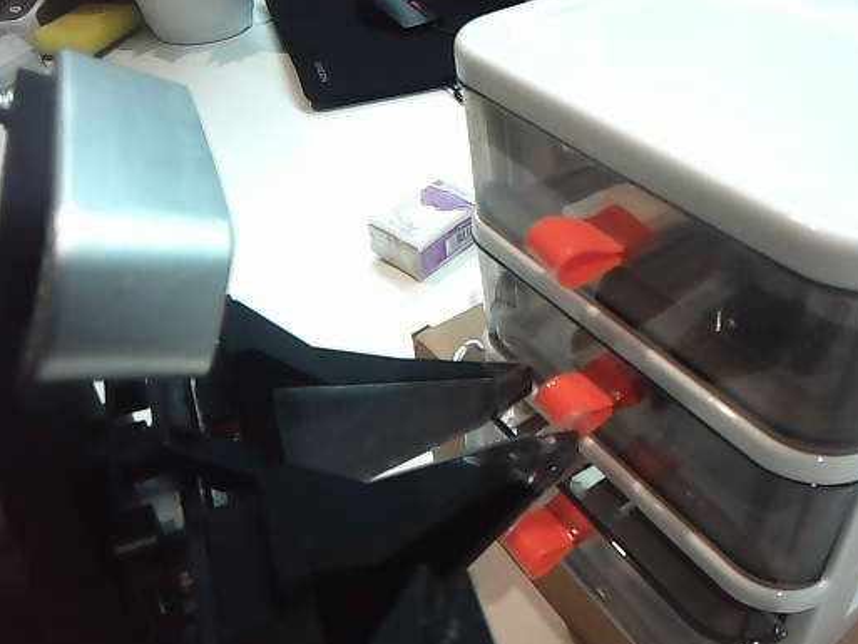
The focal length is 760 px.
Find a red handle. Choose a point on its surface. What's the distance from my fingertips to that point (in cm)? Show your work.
Where the fingertips would meet: at (445, 601), depth ≈ 9.6 cm
Red handle: at (577, 402), depth ≈ 20.0 cm
Ahead = object depth − fingertip depth = 20.0 − 9.6 = 10.4 cm
Right of the fingertips ≈ 2.5 cm
Down from the fingertips ≈ -1.2 cm
Distance = √(ahead² + right² + down²) = √(10.4² + 2.5² + (-1.2)²) = 10.8 cm
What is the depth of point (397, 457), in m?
0.212
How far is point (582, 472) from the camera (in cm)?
23.3
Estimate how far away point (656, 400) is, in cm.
19.1
